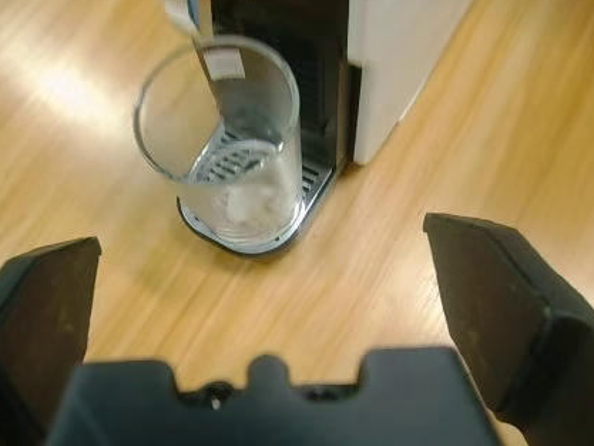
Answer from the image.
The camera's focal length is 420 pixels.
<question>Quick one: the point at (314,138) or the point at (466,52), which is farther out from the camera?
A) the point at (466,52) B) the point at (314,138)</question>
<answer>A</answer>
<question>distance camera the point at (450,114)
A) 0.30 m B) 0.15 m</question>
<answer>A</answer>
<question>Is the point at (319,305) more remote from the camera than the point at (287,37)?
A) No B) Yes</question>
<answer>B</answer>
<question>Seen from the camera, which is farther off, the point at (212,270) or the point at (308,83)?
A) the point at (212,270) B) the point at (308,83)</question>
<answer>A</answer>
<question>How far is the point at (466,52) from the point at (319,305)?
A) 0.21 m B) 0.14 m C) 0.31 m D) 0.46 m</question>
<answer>A</answer>
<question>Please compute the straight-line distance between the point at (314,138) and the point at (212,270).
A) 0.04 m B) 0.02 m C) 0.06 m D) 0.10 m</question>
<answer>D</answer>
